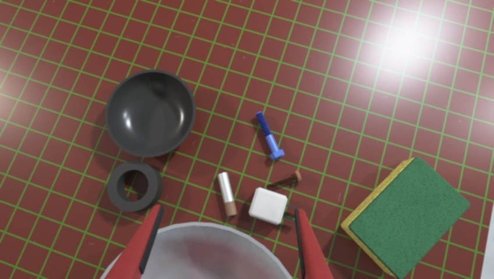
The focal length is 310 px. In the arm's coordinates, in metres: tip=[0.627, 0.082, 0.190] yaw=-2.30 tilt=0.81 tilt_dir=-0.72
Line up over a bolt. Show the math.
Bolt: pixel (286, 180)
Spot straight below the gripper: (244, 208)
Offset right in the image ≈ 0.042 m
Offset up in the image ≈ 0.028 m
Image right, in the arm's axes = (cos(yaw), sin(yaw)) = (cos(-2.30), sin(-2.30)) = (-0.666, -0.746)
Image up, in the arm's axes = (-sin(yaw), cos(yaw)) = (0.746, -0.666)
Move = offset right × image right + offset up × image up = 0.042 × (-0.666, -0.746) + 0.028 × (0.746, -0.666) = (-0.007, -0.050) m
Goal = tip + move = (0.627, 0.082) + (-0.007, -0.050) = (0.620, 0.032) m
Length of the move = √((-0.007)² + (-0.050)²) = 0.050 m
Already lined up (within 0.02 m)? 0.050 ≥ 0.02, so no
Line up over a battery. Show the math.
Battery: pixel (227, 194)
Spot straight below the gripper: (244, 208)
Offset right in the image ≈ -0.018 m
Offset up in the image ≈ 0.012 m
Image right, in the arm's axes = (cos(yaw), sin(yaw)) = (cos(-2.30), sin(-2.30)) = (-0.666, -0.746)
Image up, in the arm's axes = (-sin(yaw), cos(yaw)) = (0.746, -0.666)
Move = offset right × image right + offset up × image up = -0.018 × (-0.666, -0.746) + 0.012 × (0.746, -0.666) = (0.021, 0.005) m
Goal = tip + move = (0.627, 0.082) + (0.021, 0.005) = (0.648, 0.087) m
Length of the move = √(0.021² + 0.005²) = 0.022 m
Already lined up (within 0.02 m)? 0.022 ≥ 0.02, so no
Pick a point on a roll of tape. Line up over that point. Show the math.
Roll of tape: pixel (121, 179)
Spot straight below the gripper: (244, 208)
Offset right in the image ≈ -0.127 m
Offset up in the image ≈ 0.025 m
Image right, in the arm's axes = (cos(yaw), sin(yaw)) = (cos(-2.30), sin(-2.30)) = (-0.666, -0.746)
Image up, in the arm's axes = (-sin(yaw), cos(yaw)) = (0.746, -0.666)
Move = offset right × image right + offset up × image up = -0.127 × (-0.666, -0.746) + 0.025 × (0.746, -0.666) = (0.103, 0.078) m
Goal = tip + move = (0.627, 0.082) + (0.103, 0.078) = (0.730, 0.160) m
Length of the move = √(0.103² + 0.078²) = 0.129 m
Already lined up (within 0.02 m)? 0.129 ≥ 0.02, so no
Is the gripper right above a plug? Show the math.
Plug: pixel (268, 206)
Spot straight below the gripper: (244, 208)
Offset right in the image ≈ 0.023 m
Offset up in the image ≈ 0.002 m
Image right, in the arm's axes = (cos(yaw), sin(yaw)) = (cos(-2.30), sin(-2.30)) = (-0.666, -0.746)
Image up, in the arm's axes = (-sin(yaw), cos(yaw)) = (0.746, -0.666)
Move = offset right × image right + offset up × image up = 0.023 × (-0.666, -0.746) + 0.002 × (0.746, -0.666) = (-0.014, -0.018) m
Goal = tip + move = (0.627, 0.082) + (-0.014, -0.018) = (0.613, 0.064) m
Length of the move = √((-0.014)² + (-0.018)²) = 0.023 m
Lined up (within 0.02 m)? 0.023 ≥ 0.02, so no
